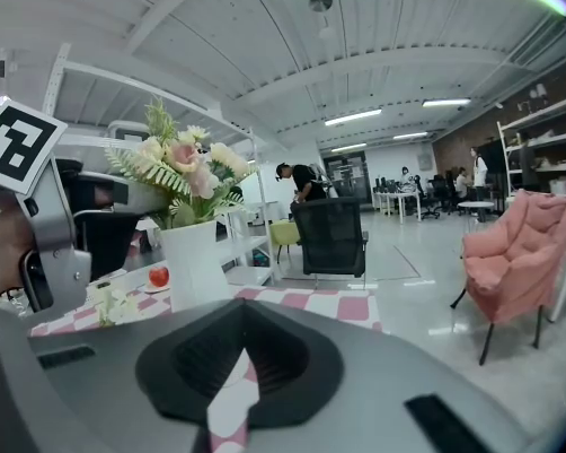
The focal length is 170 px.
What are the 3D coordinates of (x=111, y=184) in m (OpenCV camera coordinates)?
(-0.140, -0.034, 0.094)

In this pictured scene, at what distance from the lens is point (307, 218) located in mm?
1272

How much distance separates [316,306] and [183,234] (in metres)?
0.338

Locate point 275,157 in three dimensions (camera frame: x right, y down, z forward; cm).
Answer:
(-19.0, -220.5, 522.8)

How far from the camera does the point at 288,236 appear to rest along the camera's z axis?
2.633 meters

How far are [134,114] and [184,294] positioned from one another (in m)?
1.440

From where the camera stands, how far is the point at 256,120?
326.8cm

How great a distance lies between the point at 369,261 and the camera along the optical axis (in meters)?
2.446

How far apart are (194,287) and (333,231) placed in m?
1.185

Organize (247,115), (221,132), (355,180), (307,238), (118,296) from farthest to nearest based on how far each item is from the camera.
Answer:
(355,180), (247,115), (221,132), (307,238), (118,296)

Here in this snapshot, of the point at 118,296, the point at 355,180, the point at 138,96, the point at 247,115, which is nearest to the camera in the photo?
the point at 118,296

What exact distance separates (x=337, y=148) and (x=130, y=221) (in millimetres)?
6223

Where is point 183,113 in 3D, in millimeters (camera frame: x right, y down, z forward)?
(-746, -894, 1021)

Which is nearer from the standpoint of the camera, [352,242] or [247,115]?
[352,242]

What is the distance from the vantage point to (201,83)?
1.678 metres

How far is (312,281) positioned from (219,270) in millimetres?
2120

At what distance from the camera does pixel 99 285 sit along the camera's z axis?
43.5 cm

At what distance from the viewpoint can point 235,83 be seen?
1996mm

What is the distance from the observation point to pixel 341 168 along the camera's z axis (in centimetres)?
569.2

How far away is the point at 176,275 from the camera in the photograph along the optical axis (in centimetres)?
16.3

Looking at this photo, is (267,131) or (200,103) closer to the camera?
(200,103)

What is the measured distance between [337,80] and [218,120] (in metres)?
2.452

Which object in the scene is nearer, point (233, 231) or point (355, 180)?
point (233, 231)
